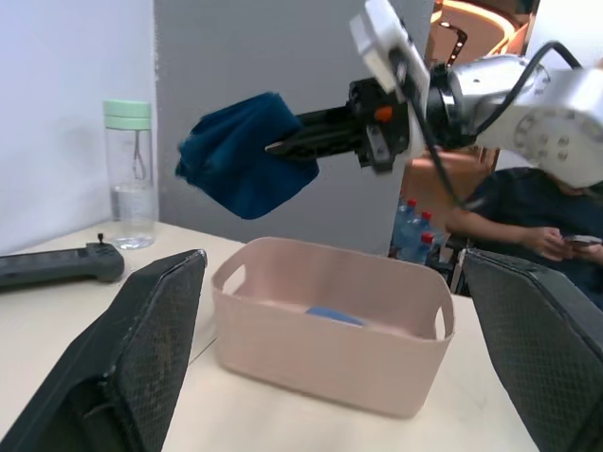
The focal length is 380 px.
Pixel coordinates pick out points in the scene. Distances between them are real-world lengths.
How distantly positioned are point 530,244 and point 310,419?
1.035 metres

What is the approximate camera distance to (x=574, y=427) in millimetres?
62

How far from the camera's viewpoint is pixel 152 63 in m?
0.768

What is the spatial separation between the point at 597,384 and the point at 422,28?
673 mm

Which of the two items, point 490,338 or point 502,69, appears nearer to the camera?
point 490,338

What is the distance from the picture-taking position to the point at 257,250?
47.7 centimetres

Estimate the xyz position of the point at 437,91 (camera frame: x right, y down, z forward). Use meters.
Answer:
(0.101, -0.100, 0.276)

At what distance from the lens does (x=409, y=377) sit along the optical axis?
0.324 meters

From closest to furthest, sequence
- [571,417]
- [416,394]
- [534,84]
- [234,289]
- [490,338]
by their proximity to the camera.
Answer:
[571,417] → [490,338] → [534,84] → [416,394] → [234,289]

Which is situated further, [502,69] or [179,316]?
[502,69]

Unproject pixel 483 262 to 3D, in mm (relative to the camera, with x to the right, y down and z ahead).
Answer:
(43, 9, 88)

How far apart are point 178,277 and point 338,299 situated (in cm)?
41.6

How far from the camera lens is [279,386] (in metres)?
0.368

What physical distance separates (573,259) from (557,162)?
100.8 cm

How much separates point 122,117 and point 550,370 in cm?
63.9

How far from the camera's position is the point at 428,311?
0.420m

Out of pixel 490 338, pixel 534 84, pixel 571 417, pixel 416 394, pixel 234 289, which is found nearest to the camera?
pixel 571 417

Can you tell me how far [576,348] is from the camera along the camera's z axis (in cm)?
6.1

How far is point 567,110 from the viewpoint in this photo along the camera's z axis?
0.238m

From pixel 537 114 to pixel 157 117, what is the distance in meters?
0.742

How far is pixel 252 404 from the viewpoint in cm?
34.8

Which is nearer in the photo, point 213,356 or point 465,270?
point 465,270

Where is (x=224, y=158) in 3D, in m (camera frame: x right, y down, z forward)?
(-0.058, -0.050, 0.279)
